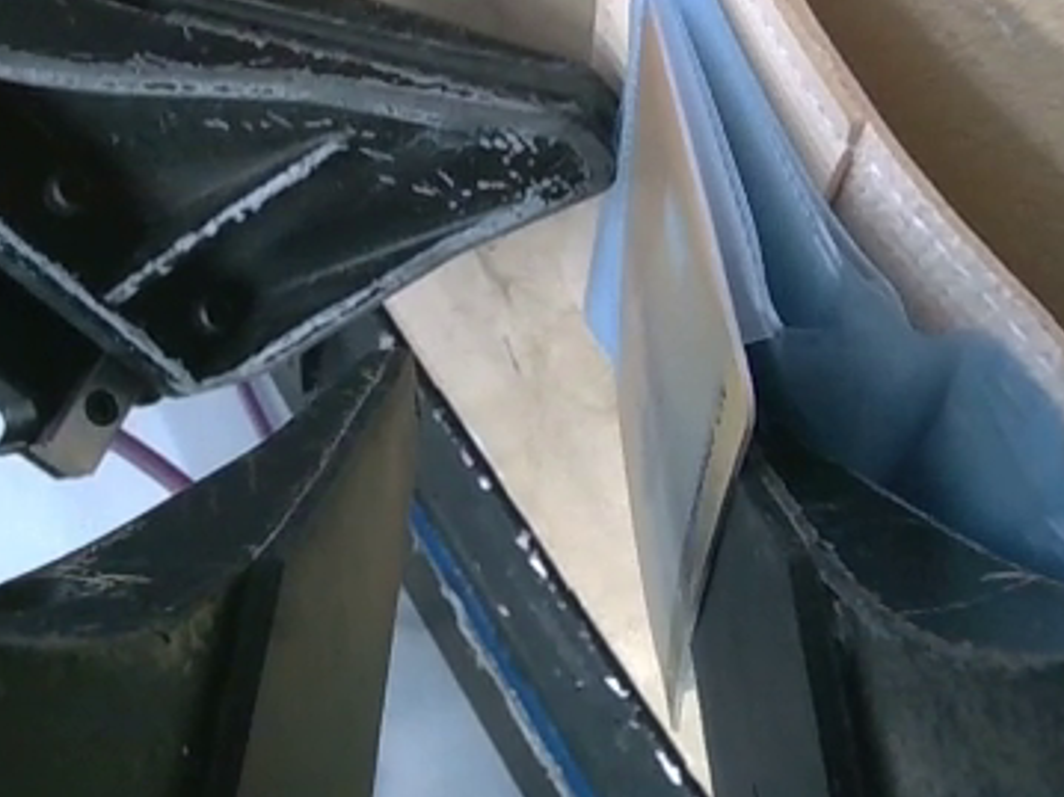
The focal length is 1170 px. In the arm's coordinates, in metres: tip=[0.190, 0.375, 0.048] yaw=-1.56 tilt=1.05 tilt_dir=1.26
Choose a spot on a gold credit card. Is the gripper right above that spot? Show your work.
Gold credit card: at (683, 357)
Where the gripper would land: (645, 330)
Error right in the picture ≈ 0.015 m
Error up in the picture ≈ 0.010 m, after correcting for the viewing angle (in raw pixels, the point is below the landing spot)
Picture right, in the arm's axes = (cos(yaw), sin(yaw)) = (cos(-1.56), sin(-1.56)) = (0.011, -1.000)
Picture up, in the arm's axes = (-sin(yaw), cos(yaw)) = (1.000, 0.011)
Move = error right · picture right + error up · picture up = 0.015 · (0.011, -1.000) + 0.010 · (1.000, 0.011) = (0.010, -0.015) m
Goal = tip + move = (0.190, 0.375) + (0.010, -0.015) = (0.200, 0.360) m
Length of the move = √(0.010² + (-0.015)²) = 0.018 m
Lined up (within 0.02 m)? 0.018 < 0.02, so yes
